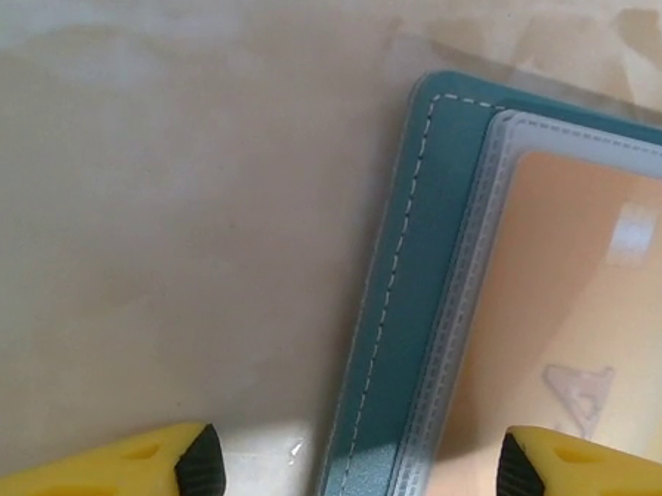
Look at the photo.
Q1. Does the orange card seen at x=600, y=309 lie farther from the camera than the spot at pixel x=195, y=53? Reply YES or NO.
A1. YES

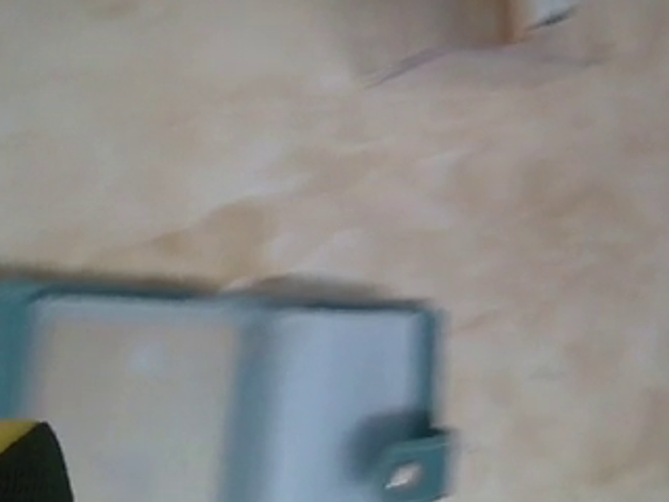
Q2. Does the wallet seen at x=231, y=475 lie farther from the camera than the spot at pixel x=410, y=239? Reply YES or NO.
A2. NO

